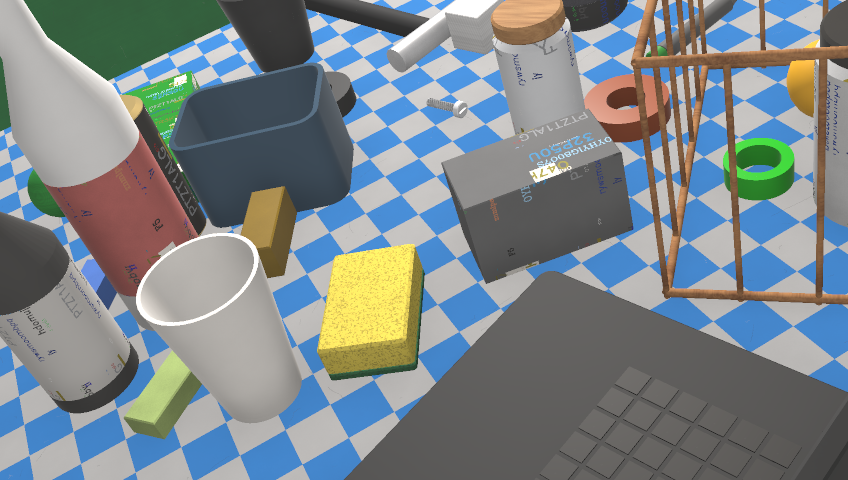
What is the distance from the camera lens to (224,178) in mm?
789

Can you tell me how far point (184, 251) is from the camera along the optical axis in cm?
62.5

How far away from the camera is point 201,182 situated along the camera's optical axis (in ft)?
2.597

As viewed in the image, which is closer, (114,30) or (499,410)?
(499,410)

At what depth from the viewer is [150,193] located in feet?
2.230

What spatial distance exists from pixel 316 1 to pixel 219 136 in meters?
0.271

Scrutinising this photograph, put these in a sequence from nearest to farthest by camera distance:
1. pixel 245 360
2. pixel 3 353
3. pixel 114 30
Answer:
1. pixel 245 360
2. pixel 3 353
3. pixel 114 30

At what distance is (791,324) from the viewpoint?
59.0 cm

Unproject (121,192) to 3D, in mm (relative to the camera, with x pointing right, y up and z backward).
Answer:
(-212, 33, -661)

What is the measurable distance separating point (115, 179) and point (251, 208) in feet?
0.473

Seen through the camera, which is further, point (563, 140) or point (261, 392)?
point (563, 140)

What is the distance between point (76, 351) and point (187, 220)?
0.424 ft

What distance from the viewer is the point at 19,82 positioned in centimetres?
61.2

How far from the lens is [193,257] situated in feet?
2.064

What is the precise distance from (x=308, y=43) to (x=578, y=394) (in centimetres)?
56.7

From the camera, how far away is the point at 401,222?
0.766 metres

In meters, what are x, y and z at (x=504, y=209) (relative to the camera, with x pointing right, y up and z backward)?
(0.055, 0.021, -0.648)
